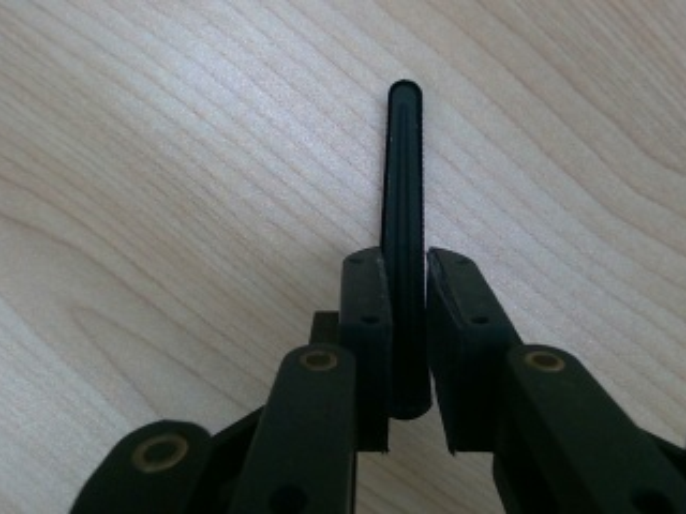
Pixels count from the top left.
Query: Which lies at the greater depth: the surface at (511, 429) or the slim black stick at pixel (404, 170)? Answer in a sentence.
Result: In terms of distance to the camera, between the surface at (511, 429) and the slim black stick at pixel (404, 170) the larger belongs to the slim black stick at pixel (404, 170).
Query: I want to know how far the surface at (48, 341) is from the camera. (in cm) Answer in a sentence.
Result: From where the picture was taken, the surface at (48, 341) is about 11.9 cm away.
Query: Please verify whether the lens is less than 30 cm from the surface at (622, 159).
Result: Yes.
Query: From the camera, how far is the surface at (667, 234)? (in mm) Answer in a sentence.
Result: Looking through the camera, the surface at (667, 234) is about 122 mm away.
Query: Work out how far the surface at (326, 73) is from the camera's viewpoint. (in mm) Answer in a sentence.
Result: From the viewpoint of this photo, the surface at (326, 73) is 119 mm away.
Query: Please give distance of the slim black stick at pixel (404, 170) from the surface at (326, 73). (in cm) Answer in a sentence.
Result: Taking depth into account, the slim black stick at pixel (404, 170) and the surface at (326, 73) are 3.4 cm apart.
